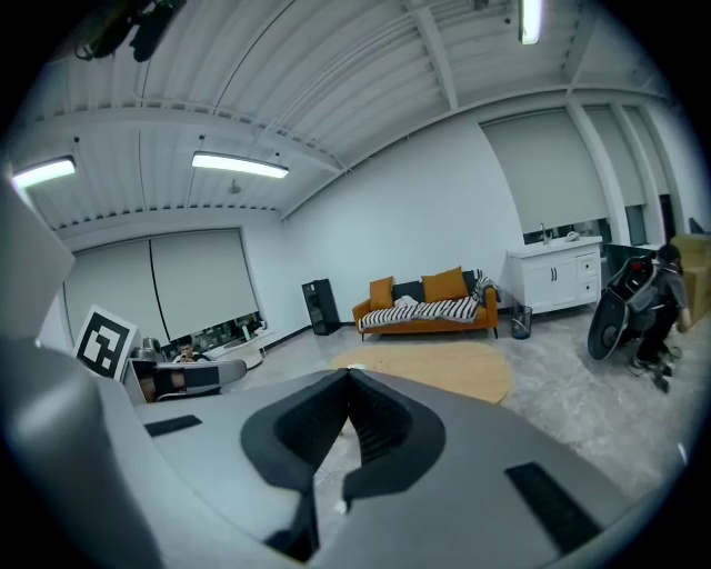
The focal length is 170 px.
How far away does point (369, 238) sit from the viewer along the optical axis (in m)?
2.60

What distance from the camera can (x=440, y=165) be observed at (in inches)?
69.41

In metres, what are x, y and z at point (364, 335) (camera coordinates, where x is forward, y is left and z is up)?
(2.590, -0.230, -0.756)

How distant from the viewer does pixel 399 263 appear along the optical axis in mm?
2419

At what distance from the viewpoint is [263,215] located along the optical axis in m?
3.30

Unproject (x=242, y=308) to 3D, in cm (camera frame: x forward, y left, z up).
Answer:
(293.9, 209.2, -41.1)

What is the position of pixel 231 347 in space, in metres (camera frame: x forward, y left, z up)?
(2.311, 1.921, -0.973)

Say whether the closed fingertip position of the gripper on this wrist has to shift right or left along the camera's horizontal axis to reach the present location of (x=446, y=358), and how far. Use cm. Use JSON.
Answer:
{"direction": "right", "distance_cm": 49.6}

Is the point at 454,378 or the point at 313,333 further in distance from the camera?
the point at 313,333

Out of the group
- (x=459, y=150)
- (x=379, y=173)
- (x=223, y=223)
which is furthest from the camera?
(x=223, y=223)

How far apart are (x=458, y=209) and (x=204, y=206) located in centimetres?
401.5

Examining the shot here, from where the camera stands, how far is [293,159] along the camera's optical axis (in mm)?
2066

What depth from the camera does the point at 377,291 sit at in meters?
2.49

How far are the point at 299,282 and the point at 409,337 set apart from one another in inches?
107.29

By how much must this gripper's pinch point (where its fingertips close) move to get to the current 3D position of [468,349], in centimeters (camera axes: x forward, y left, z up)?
(64.5, -63.0, -27.6)

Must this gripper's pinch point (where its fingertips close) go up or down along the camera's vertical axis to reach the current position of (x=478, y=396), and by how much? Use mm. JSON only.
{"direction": "down", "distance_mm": 341}

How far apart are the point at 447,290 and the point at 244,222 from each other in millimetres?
3730

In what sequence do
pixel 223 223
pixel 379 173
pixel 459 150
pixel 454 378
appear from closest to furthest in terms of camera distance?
pixel 454 378, pixel 459 150, pixel 379 173, pixel 223 223

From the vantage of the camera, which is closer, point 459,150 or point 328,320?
point 459,150

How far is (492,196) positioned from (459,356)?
2.02m

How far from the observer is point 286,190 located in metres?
2.86

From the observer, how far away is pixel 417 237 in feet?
7.17

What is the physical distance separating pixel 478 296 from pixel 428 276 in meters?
0.67

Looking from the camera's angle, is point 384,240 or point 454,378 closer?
point 454,378

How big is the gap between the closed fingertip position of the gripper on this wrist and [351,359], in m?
1.03

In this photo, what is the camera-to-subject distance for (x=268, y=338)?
10.098 ft

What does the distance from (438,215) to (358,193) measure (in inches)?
51.51
